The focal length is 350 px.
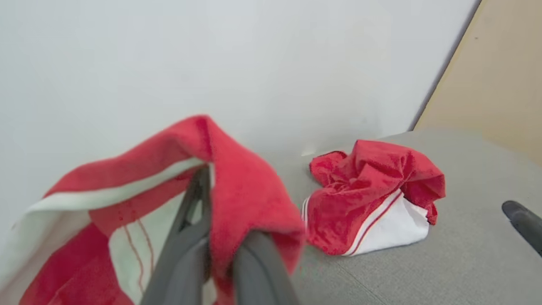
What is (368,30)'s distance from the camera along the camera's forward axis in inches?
42.86

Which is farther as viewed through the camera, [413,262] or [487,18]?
[487,18]

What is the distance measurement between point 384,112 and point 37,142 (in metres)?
1.31

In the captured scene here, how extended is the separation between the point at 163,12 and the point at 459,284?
0.61 metres

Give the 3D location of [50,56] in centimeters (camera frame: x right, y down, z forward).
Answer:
(-33.2, -14.7, 47.6)

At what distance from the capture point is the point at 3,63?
432 millimetres

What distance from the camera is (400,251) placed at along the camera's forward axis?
1.766ft

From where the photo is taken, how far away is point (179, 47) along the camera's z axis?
638mm

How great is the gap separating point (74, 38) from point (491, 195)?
2.719 ft

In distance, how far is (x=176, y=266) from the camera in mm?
73

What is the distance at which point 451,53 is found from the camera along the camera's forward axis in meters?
1.70

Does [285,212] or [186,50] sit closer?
[285,212]

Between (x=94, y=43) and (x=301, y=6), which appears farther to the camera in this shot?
(x=301, y=6)

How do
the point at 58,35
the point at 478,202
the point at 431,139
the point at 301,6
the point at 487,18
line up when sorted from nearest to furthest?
the point at 58,35 < the point at 478,202 < the point at 301,6 < the point at 431,139 < the point at 487,18

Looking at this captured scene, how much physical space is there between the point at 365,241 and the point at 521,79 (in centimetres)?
130.4

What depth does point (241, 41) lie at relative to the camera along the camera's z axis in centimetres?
74.4

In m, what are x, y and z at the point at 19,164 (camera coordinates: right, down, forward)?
(-0.418, 0.021, 0.516)

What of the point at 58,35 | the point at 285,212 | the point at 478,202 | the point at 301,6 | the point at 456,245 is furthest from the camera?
the point at 301,6

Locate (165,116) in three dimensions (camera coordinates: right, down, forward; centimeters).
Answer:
(-21.6, -7.4, 69.5)

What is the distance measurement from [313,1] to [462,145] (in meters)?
0.54

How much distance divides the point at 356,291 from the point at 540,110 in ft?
4.42

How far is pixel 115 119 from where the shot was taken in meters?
0.61

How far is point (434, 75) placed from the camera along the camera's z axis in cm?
170.0
